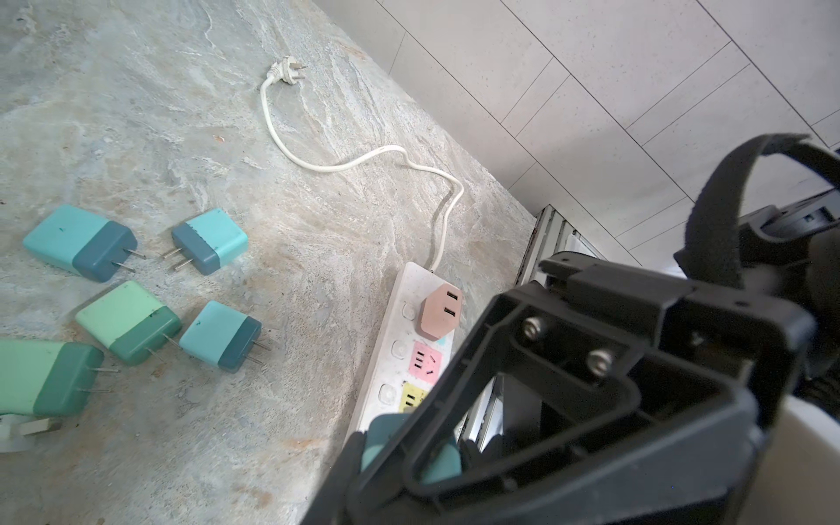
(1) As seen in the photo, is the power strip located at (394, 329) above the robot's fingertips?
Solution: yes
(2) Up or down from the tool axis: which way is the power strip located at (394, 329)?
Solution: down
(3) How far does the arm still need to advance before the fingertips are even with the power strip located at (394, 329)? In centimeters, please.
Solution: 18.9
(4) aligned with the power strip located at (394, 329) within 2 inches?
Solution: no
